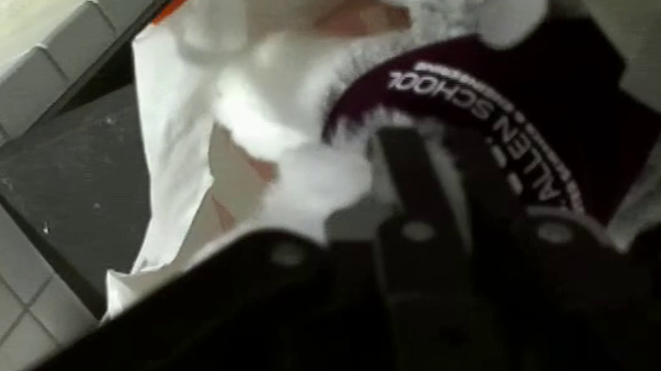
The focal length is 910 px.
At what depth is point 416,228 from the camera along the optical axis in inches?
5.12

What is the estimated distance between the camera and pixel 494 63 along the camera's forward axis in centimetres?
19.2

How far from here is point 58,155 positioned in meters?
0.55

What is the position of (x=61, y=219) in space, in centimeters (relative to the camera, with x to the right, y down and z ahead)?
(-17.4, 2.2, 58.3)

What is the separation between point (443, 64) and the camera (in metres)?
0.19

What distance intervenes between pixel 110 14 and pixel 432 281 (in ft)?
2.16

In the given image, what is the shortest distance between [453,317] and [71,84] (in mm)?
609

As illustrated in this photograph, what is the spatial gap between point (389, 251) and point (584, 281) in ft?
0.08

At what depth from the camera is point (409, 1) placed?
20.7 cm

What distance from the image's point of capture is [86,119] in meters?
0.53

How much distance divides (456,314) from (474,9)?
11.1 centimetres

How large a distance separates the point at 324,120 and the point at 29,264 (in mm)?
456

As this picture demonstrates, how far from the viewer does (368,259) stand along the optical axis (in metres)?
0.13

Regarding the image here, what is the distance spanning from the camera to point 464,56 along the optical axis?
19.3 centimetres

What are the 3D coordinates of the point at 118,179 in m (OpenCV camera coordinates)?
(-0.128, -0.003, 0.541)

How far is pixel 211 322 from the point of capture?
0.347 feet

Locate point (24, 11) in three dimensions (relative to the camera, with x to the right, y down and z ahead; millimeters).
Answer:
(-293, -165, 839)
